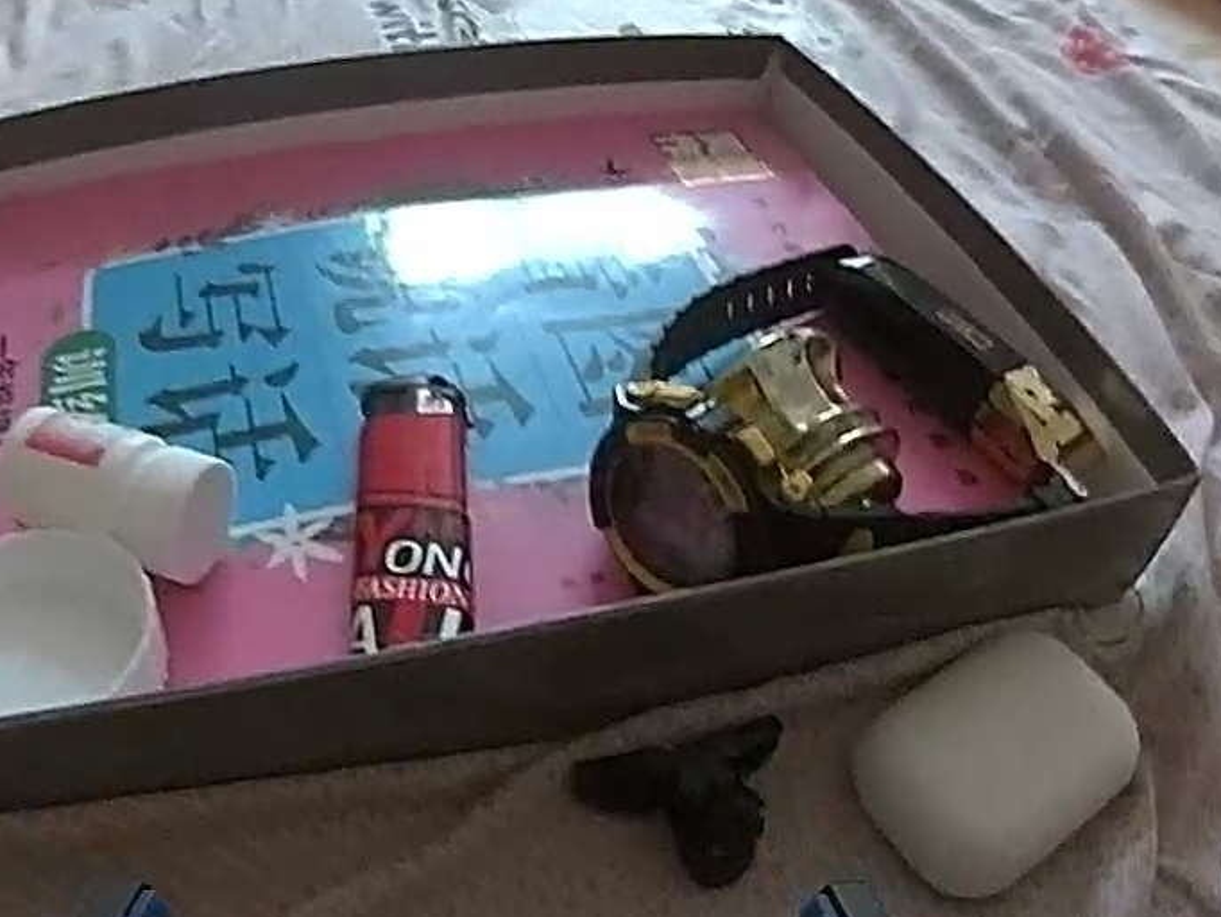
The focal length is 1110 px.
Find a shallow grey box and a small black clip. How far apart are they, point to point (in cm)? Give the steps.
Shallow grey box: pixel (588, 668), depth ~ 18.9 cm
Small black clip: pixel (697, 783), depth ~ 19.8 cm
Difference across the image ~ 3.0 cm
Depth difference = 19.8 - 18.9 = 0.9 cm
Total distance = sqrt(difference across the image**2 + depth difference**2) = sqrt(3.0**2 + 0.9**2) = 3.1 cm
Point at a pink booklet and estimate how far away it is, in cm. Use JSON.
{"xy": [221, 305], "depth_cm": 27.7}
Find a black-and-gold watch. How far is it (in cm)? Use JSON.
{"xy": [758, 468], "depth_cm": 18.7}
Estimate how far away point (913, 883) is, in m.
0.195
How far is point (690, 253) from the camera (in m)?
0.298
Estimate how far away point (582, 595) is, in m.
0.219
